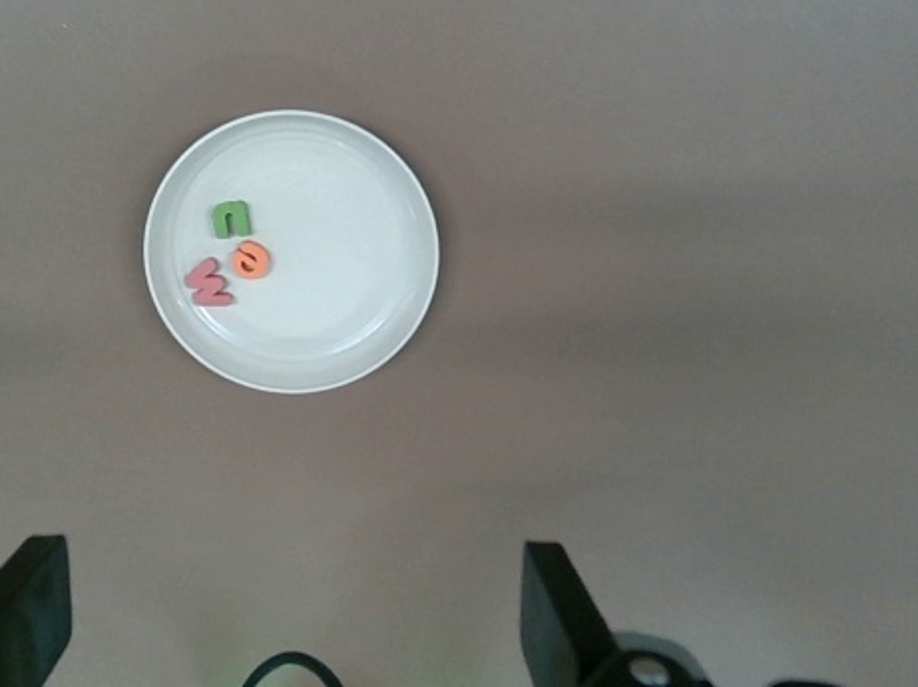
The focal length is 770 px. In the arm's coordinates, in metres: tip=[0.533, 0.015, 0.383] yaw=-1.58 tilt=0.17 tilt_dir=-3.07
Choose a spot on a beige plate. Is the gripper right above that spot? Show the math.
Beige plate: pixel (339, 285)
Spot straight below the gripper: (323, 208)
Error right in the image ≈ 0.010 m
Error up in the image ≈ -0.056 m
Image right, in the arm's axes = (cos(yaw), sin(yaw)) = (cos(-1.58), sin(-1.58)) = (-0.009, -1.000)
Image up, in the arm's axes = (-sin(yaw), cos(yaw)) = (1.000, -0.009)
Move = error right · image right + error up · image up = 0.010 · (-0.009, -1.000) + (-0.056) · (1.000, -0.009) = (-0.056, -0.009) m
New position = tip + move = (0.533, 0.015) + (-0.056, -0.009) = (0.477, 0.006) m
Distance to move = √((-0.056)² + (-0.009)²) = 0.057 m
Lined up (within 0.02 m)? 0.057 ≥ 0.02, so no
